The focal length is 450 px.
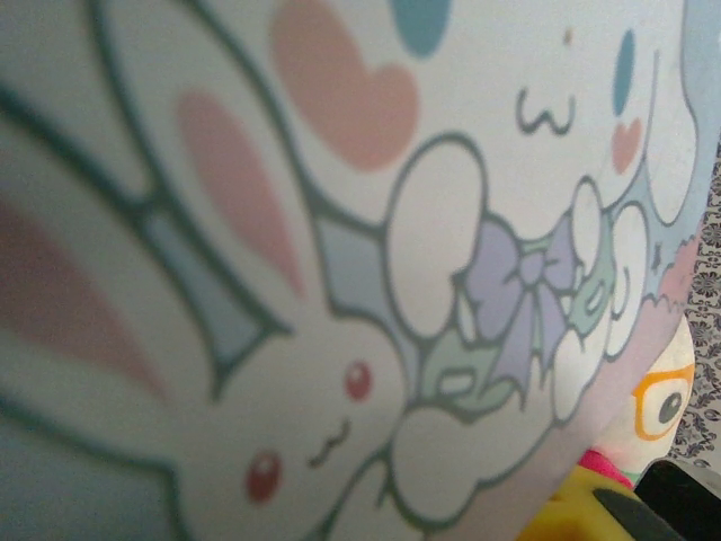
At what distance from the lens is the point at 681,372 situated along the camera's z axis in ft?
0.831

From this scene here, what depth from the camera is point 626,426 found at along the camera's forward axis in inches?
9.69

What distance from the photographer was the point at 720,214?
519 millimetres
